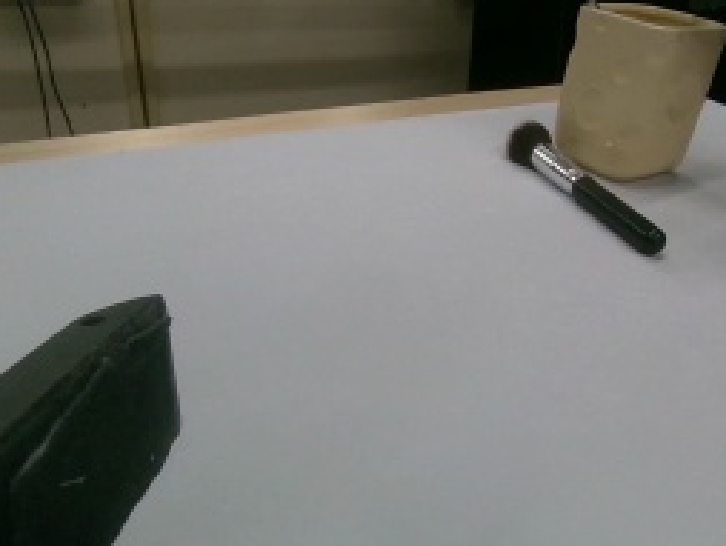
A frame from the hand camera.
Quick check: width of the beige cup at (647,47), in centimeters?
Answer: About 9.3 centimeters
